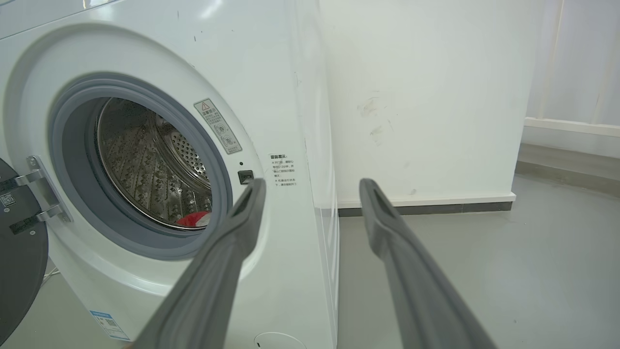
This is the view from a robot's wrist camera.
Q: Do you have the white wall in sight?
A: Yes
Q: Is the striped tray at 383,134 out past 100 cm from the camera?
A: No striped tray visible
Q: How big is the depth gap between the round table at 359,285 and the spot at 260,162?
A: Not in view
